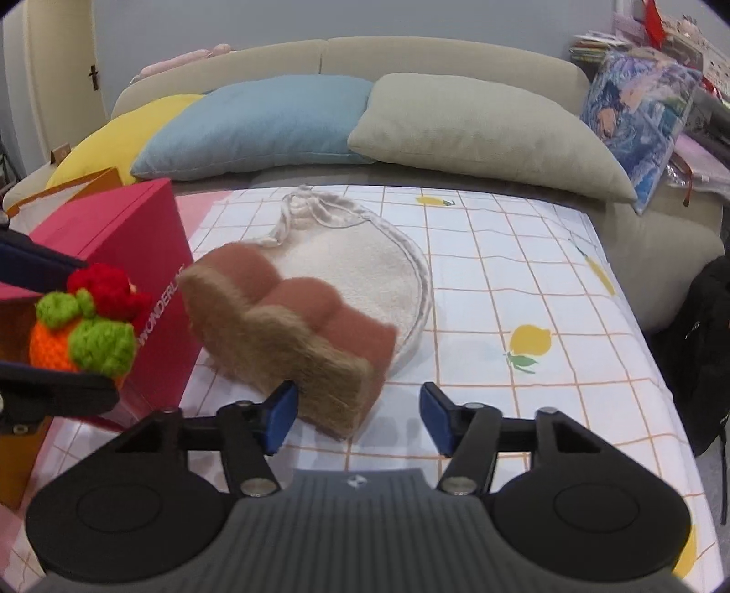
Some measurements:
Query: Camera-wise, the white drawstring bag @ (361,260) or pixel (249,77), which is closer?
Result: The white drawstring bag @ (361,260) is nearer the lens.
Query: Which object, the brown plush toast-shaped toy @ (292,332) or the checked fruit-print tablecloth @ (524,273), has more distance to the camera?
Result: It's the checked fruit-print tablecloth.
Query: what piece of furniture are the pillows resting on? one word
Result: sofa
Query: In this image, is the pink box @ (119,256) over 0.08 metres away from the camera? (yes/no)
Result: Yes
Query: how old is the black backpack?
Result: Can't tell its age from a photo.
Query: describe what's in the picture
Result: A black gripper faces a brown plush toy and a white fabric item on a lemon-print tablecloth, with a reddish-pink box and a small red, green and orange item at the left and a sofa with cushions behind.
